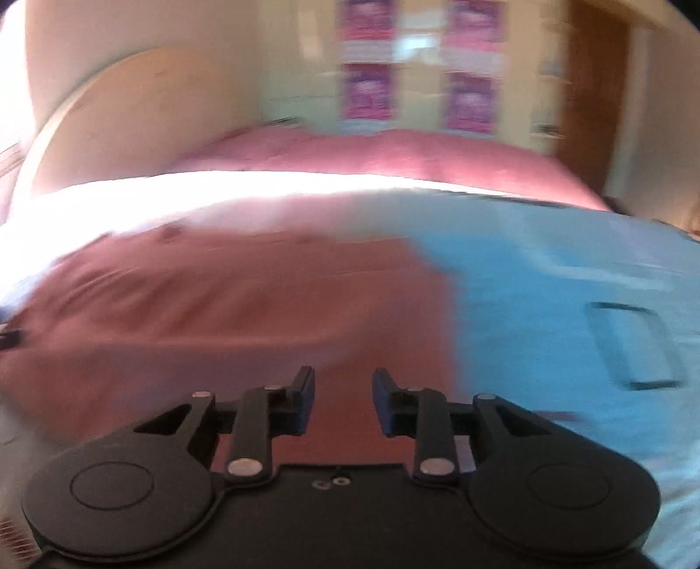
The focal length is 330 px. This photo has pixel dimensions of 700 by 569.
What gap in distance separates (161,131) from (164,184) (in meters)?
0.93

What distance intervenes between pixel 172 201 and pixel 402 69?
208.9cm

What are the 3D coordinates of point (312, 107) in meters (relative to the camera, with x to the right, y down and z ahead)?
(-0.239, -1.423, 2.057)

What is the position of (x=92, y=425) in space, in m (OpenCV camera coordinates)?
(-0.177, 0.085, 0.167)

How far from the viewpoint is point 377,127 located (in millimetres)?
2096

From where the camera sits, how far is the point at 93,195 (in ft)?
1.61

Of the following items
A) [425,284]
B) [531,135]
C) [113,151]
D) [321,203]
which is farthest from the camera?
[531,135]

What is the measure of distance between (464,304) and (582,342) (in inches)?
4.51

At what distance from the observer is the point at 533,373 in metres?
0.21

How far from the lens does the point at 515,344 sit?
0.23 meters

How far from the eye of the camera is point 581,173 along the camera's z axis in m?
2.26

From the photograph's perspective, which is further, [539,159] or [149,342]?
[539,159]

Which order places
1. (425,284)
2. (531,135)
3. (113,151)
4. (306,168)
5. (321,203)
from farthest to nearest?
(531,135), (306,168), (113,151), (321,203), (425,284)

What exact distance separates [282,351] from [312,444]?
7.4 cm

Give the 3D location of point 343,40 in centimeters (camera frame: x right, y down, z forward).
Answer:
(-1.4, -179.1, 170.2)

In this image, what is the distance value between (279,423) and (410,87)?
7.841ft

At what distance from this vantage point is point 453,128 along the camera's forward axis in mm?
2006

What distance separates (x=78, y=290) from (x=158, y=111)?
1205mm

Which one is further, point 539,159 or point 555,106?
point 555,106

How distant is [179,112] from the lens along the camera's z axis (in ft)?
3.84

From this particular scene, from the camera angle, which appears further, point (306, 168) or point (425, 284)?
point (306, 168)

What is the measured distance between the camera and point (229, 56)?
56.82 inches

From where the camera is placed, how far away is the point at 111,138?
33.05 inches
